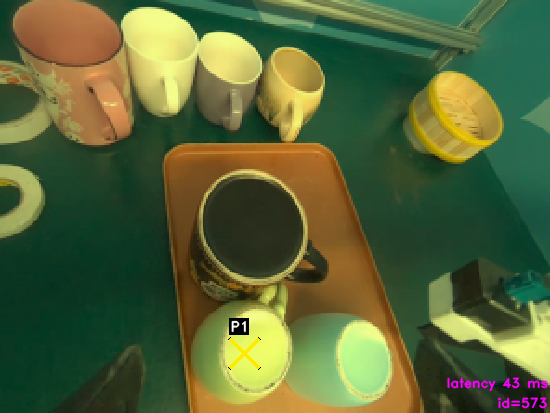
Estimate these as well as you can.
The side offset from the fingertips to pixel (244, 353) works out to 25 mm left.
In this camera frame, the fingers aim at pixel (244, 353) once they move down.
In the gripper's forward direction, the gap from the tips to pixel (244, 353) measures 66 mm.
